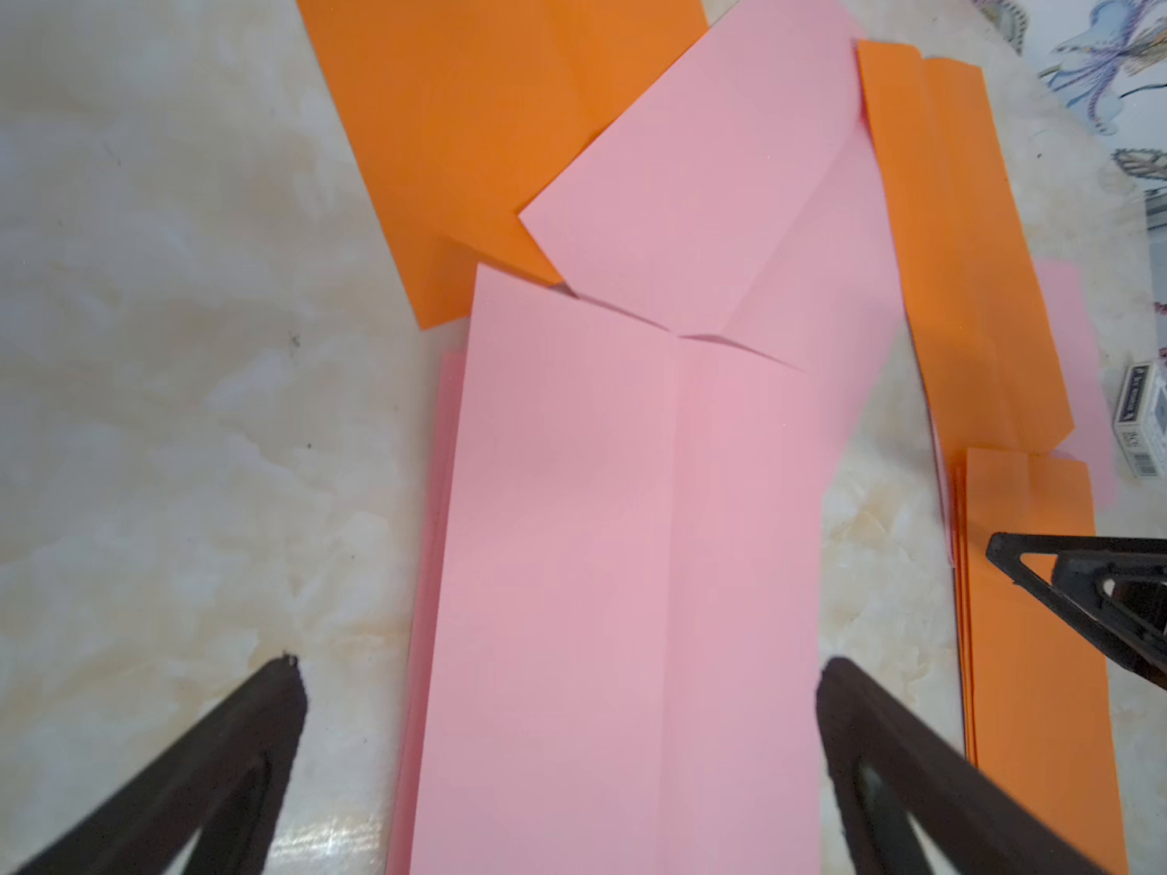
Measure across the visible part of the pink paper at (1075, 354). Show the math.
True size ≈ 17.6 cm
Edge pixels: (1066, 262), (1087, 466)
Size in pixels = √((1087 − 1066)² + (466 − 262)²) = 205 px
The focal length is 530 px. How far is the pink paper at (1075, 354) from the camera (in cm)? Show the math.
Distance from the camera = focal length × true size / size in pixels = 530 × 17.6 / 205 = 45.5 cm
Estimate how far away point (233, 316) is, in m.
0.164
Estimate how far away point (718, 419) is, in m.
0.251
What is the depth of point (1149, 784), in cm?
44.3
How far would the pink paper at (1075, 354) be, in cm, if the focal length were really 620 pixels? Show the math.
Distance from the camera = focal length × true size / size in pixels = 620 × 17.6 / 205 = 53.2 cm
